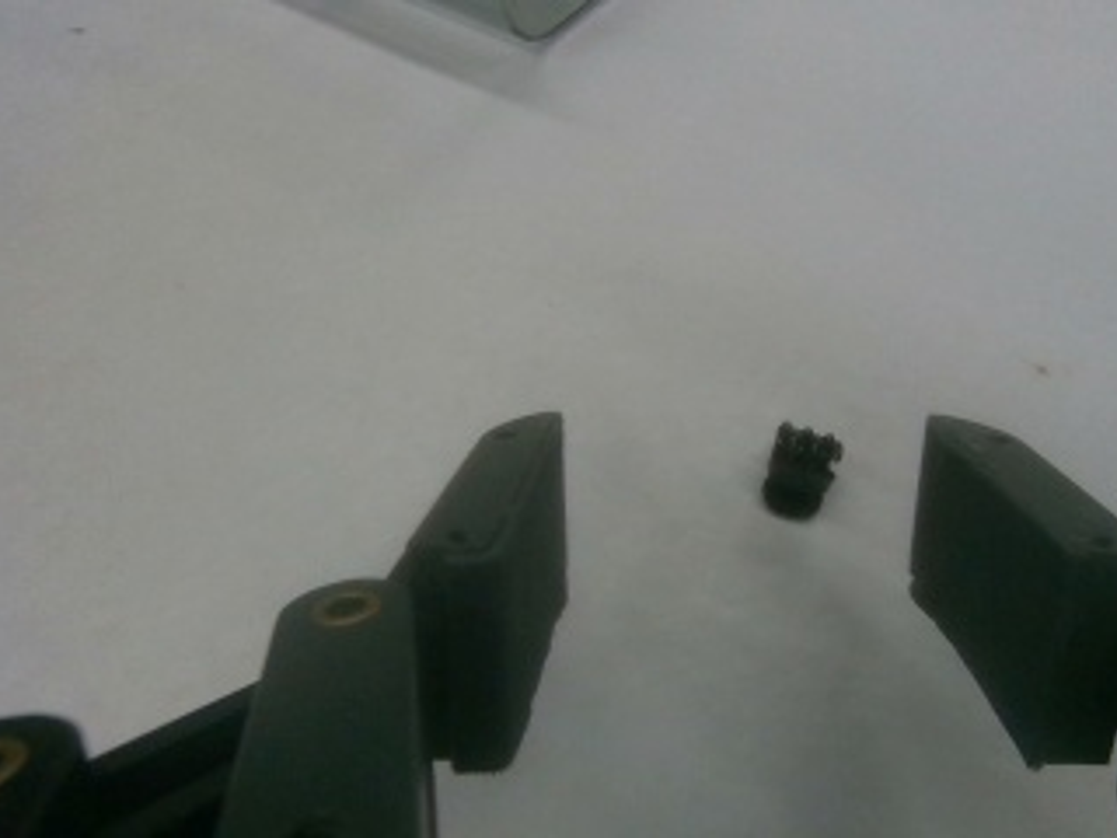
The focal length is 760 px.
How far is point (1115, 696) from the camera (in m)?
0.07
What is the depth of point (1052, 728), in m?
0.07
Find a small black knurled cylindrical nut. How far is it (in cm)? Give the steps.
Position in the image: (804, 452)
Edge pixels: (789, 514), (812, 429)
Size in the image = √((812 − 789)² + (514 − 429)²) = 88 px
True size ≈ 1.5 cm
Depth = focal length × true size / size in the image = 760 × 1.5 / 88 = 13.0 cm
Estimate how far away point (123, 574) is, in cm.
12.1
